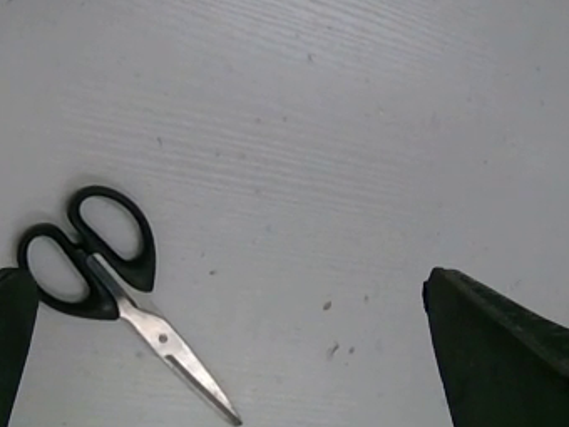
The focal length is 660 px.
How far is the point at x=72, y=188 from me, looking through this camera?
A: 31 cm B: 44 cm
A
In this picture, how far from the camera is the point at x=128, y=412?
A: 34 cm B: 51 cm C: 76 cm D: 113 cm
A
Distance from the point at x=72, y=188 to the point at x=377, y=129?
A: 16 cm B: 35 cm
A
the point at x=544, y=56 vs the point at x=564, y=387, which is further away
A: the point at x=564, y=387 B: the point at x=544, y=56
B
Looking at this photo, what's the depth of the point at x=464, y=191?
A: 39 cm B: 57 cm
A
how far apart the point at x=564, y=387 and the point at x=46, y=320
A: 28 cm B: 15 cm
A
